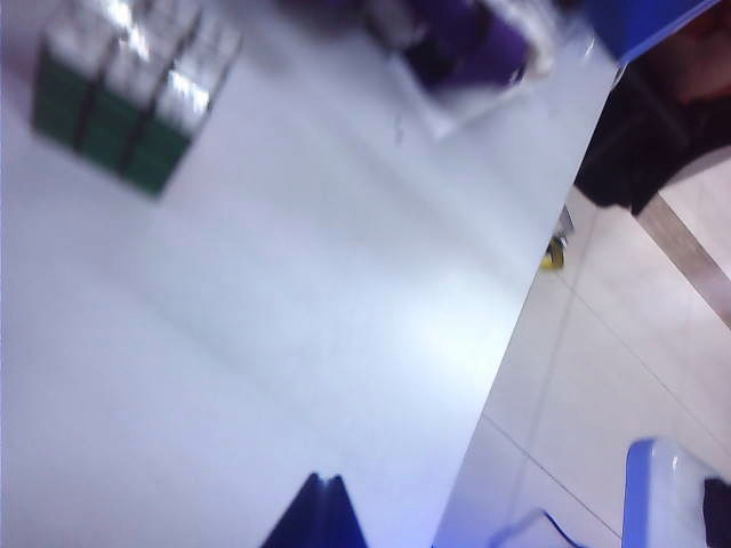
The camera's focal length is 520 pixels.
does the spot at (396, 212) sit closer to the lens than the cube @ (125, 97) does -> nope
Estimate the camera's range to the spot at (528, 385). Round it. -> It's about 138 centimeters away.
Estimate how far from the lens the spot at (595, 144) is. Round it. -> Close to 105 centimeters.
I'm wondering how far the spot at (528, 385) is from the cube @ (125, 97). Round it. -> 134 centimeters or so.
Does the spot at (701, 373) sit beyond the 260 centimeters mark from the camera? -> nope
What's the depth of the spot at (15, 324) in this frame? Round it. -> Estimated at 19 centimeters.
